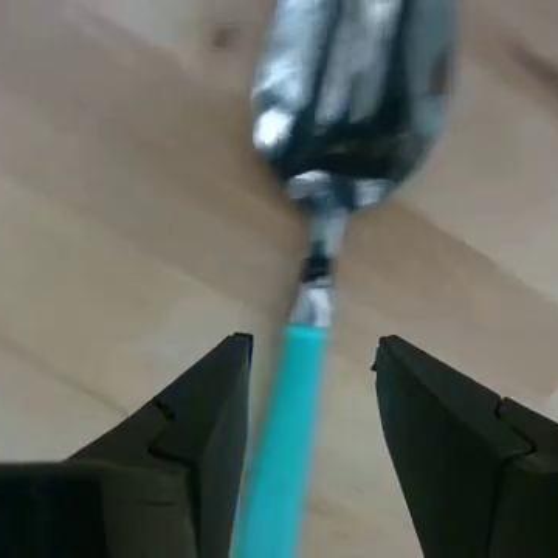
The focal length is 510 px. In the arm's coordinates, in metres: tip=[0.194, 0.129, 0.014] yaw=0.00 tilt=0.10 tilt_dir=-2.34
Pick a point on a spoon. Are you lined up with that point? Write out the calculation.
Spoon: at (351, 90)
Where the gripper would land: (321, 317)
Offset right in the image ≈ 0.004 m
Offset up in the image ≈ 0.055 m
Image right, in the arm's axes = (cos(yaw), sin(yaw)) = (cos(0.00), sin(0.00)) = (1.000, 0.000)
Image up, in the arm's axes = (-sin(yaw), cos(yaw)) = (0.000, 1.000)
Move = offset right × image right + offset up × image up = 0.004 × (1.000, 0.000) + 0.055 × (0.000, 1.000) = (0.004, 0.055) m
New position = tip + move = (0.194, 0.129) + (0.004, 0.055) = (0.198, 0.184) m
Distance to move = √(0.004² + 0.055²) = 0.055 m
Lined up (within 0.02 m)? 0.055 ≥ 0.02, so no
